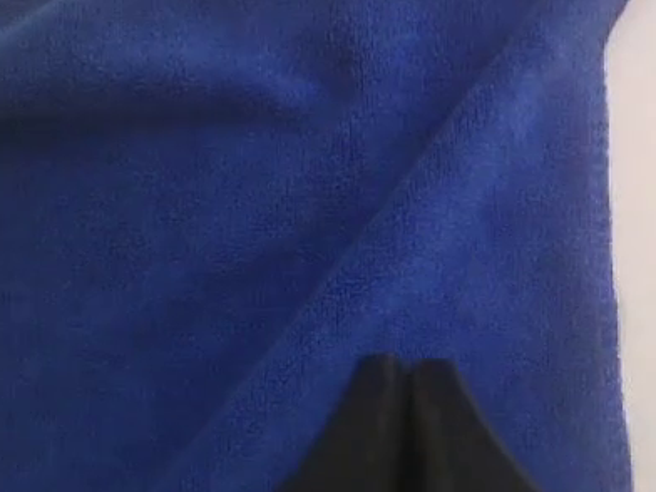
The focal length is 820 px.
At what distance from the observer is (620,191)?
0.225 meters

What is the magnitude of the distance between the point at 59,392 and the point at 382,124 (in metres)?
0.116

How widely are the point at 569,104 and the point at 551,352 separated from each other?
0.069m

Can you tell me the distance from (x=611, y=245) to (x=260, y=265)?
0.323 ft

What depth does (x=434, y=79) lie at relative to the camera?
0.749 ft

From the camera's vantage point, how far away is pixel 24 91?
0.231 metres

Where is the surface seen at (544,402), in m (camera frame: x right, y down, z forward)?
(0.059, 0.043, 0.225)

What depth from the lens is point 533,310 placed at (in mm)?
226

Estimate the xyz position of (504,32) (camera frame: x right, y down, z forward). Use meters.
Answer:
(0.049, -0.060, 0.225)

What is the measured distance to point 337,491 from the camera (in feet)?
0.270

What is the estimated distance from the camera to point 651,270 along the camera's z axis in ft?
0.734

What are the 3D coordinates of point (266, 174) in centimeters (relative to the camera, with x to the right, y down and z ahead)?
(-1.7, -2.0, 23.3)

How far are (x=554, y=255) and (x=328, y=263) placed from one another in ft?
0.207

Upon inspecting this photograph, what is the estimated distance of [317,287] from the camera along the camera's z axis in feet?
0.758

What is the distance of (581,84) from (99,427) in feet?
0.536

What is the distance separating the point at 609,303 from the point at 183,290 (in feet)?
0.390

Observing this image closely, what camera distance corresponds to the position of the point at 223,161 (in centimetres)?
23.5

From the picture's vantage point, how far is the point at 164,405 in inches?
9.29
